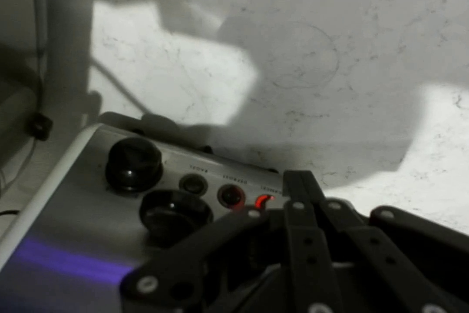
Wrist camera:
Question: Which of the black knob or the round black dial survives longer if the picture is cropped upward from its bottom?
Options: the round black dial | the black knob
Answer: the round black dial

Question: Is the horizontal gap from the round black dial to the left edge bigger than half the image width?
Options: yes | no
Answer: no

